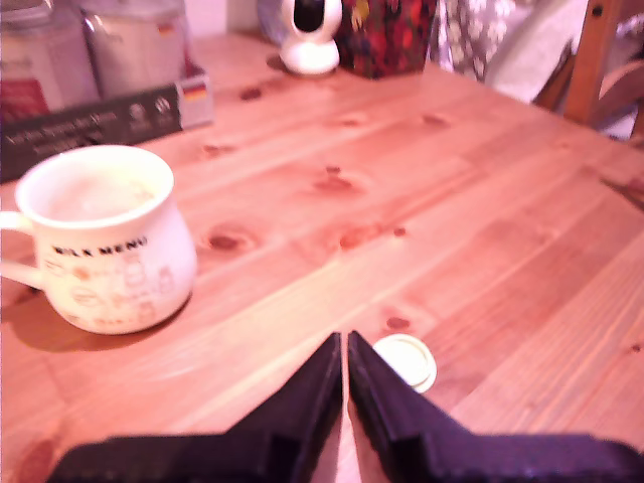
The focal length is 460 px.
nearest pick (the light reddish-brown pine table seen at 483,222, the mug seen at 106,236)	mug
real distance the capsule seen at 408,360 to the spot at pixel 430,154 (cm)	31.0
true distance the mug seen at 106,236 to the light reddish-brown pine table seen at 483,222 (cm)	31.4
